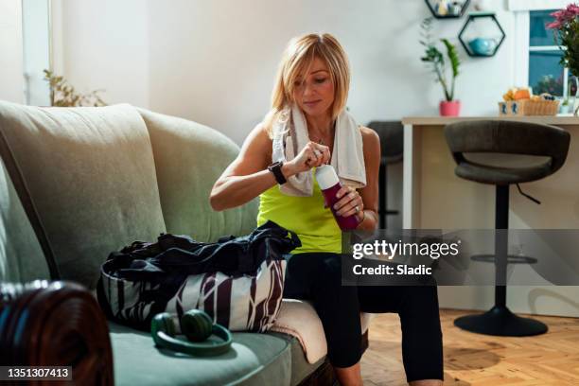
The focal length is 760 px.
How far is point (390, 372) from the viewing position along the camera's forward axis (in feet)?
8.58

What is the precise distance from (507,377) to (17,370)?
196 centimetres

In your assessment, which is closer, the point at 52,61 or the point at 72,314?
the point at 72,314

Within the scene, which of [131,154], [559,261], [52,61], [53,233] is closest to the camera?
[53,233]

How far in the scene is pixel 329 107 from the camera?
2248mm

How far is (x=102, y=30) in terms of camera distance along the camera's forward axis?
5523 millimetres

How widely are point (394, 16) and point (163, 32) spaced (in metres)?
1.79

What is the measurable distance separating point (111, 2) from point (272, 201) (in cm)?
392

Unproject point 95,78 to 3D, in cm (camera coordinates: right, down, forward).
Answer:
(-141, -84, 552)

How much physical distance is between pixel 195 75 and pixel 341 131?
395 cm

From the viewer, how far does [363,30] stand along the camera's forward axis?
5.71 m

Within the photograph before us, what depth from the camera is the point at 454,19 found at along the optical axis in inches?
219

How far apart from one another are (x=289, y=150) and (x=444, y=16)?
149 inches

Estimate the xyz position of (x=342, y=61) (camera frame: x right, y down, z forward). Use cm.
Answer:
(15, -38, 219)

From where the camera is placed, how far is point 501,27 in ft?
18.1

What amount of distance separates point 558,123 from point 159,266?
2222 millimetres

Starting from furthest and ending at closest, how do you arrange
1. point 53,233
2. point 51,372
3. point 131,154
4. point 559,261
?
point 559,261, point 131,154, point 53,233, point 51,372

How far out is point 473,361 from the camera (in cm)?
276

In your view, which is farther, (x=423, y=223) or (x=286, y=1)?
(x=286, y=1)

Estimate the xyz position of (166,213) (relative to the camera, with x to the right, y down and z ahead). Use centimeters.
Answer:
(-37, 6, 229)

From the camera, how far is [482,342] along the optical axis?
3053 millimetres

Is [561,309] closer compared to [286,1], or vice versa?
[561,309]

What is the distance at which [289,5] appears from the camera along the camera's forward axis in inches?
229
